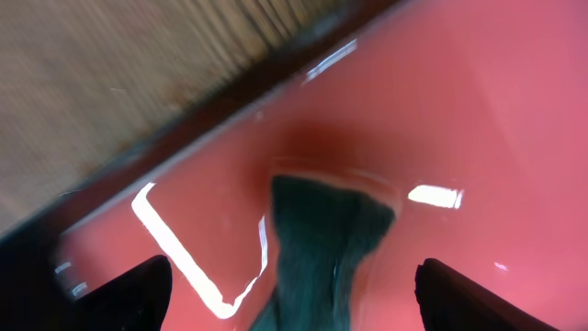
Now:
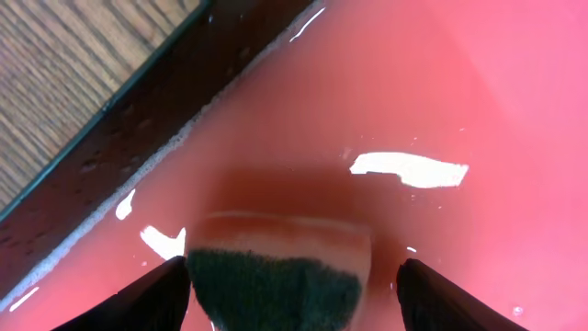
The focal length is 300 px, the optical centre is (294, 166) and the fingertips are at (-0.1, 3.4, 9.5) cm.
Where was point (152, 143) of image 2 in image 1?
[253, 93]
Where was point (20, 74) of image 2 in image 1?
[148, 31]
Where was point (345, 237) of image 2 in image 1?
[384, 186]
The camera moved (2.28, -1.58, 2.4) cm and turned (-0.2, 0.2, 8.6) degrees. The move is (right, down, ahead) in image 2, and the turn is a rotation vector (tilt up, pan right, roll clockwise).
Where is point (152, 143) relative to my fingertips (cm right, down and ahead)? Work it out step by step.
Same point in image 1: (253, 93)
Lens distortion: small
With the camera's turn undone = (253, 93) rotated by (0.2, -0.2, -8.6) degrees = (241, 99)
Shift in x = 241 - 152 = 89 px
Pixels from centre = 241 - 294 = -53 px
Depth = (focal length * move right - pixels from centre * move ahead) / shift = (300 * 2.28 - (-53) * 2.4) / 89 = (684 - (-127.2)) / 89 = 811.2 / 89 = 9.1 cm
Right of the camera = (x - centre x) * depth / focal length = (152 - 294) * 9.1 / 300 = -4.3 cm
Down from the camera = (y - centre y) * depth / focal length = (143 - 166) * 9.1 / 300 = -0.7 cm
From the fingertips = (right, down, depth) - fingertips = (-4.3, -0.7, 9.1) - (-0.1, 3.4, 9.5) = (-4.2, -4.1, -0.4) cm
Would the fingertips close on that exact spot? no
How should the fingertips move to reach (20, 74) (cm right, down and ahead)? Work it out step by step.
Same point in image 1: (148, 31)
Lens distortion: small
With the camera's turn undone = (148, 31) rotated by (0.2, -0.2, -8.6) degrees = (128, 53)
Shift in x = 128 - 20 = 108 px
Pixels from centre = 128 - 294 = -166 px
Depth = (focal length * move right - pixels from centre * move ahead) / shift = (300 * 2.28 - (-166) * 2.4) / 108 = (684 - (-398.4)) / 108 = 1082.4 / 108 = 10.0 cm
Right of the camera ~ -9.3 cm
Down from the camera ~ -3.1 cm
From the fingertips = (right, down, depth) - fingertips = (-9.3, -3.1, 10.0) - (-0.1, 3.4, 9.5) = (-9.2, -6.5, 0.5) cm
Would the fingertips close on that exact spot? no
